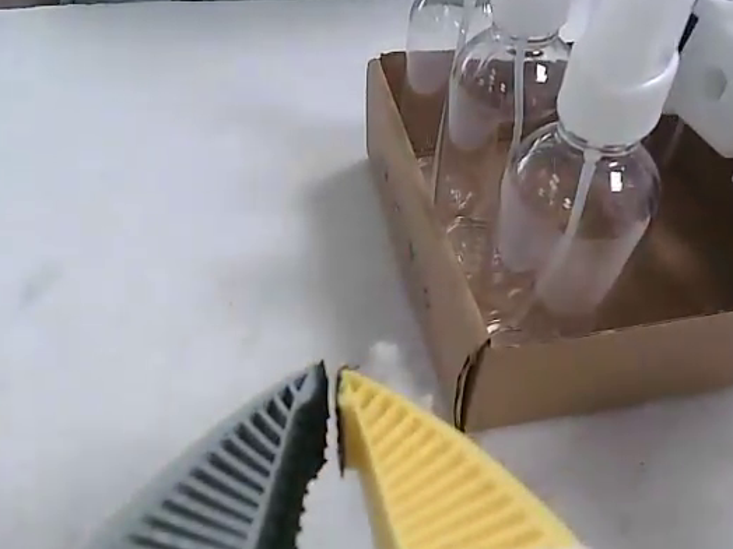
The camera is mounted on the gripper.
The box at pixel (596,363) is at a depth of twenty centimetres.
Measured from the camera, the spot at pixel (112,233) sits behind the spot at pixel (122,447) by seven centimetres.
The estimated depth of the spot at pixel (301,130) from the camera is thirty-five centimetres.
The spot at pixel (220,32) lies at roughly forty-two centimetres from the camera.
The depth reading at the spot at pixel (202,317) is twenty-six centimetres.
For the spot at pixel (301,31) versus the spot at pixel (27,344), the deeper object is the spot at pixel (301,31).
